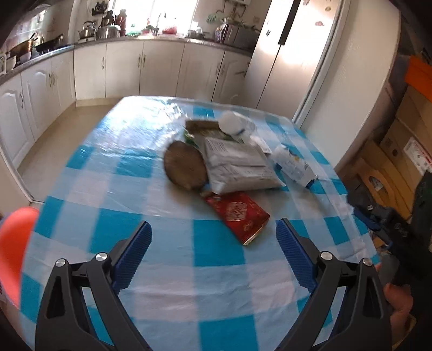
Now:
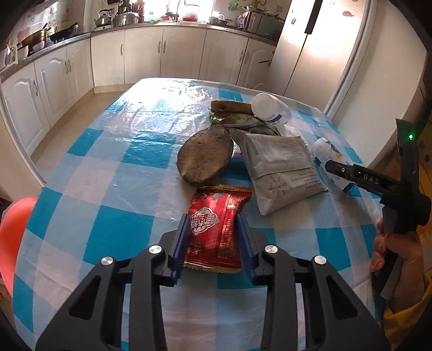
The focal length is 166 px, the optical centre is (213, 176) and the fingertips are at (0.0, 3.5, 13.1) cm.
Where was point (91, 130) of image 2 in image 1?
[85, 146]
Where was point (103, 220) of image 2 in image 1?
[103, 219]
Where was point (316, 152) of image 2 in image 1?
[276, 158]
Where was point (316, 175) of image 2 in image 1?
[272, 172]
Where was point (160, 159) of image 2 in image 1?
[145, 170]
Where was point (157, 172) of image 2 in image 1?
[144, 181]
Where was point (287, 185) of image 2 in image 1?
[239, 174]
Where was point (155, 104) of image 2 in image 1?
[138, 123]
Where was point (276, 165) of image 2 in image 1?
[229, 160]
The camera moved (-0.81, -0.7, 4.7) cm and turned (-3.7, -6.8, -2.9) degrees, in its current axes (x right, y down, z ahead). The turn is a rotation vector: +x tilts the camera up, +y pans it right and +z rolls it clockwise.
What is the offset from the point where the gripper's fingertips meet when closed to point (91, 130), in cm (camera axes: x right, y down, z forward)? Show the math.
Same point in image 1: (85, 146)
Lens distortion: too large to triangulate
Estimated depth ≈ 19.3 cm
Right of the camera ≈ -18.4 cm
Down from the camera ≈ -7.0 cm
Offset = (right, down, depth) − fingertips = (-18.4, -7.0, 19.3) − (0.0, 3.5, 13.1) = (-18.4, -10.5, 6.2) cm
Is that point where the fingertips would close? no
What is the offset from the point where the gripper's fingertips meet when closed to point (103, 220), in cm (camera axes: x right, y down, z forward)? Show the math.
Same point in image 1: (103, 219)
Lens distortion: too large to triangulate
Estimated depth ≈ 12.0 cm
Right of the camera ≈ -9.9 cm
Down from the camera ≈ 3.9 cm
Offset = (right, down, depth) − fingertips = (-9.9, 3.9, 12.0) − (0.0, 3.5, 13.1) = (-9.9, 0.4, -1.1) cm
Is that point where the fingertips would close? no
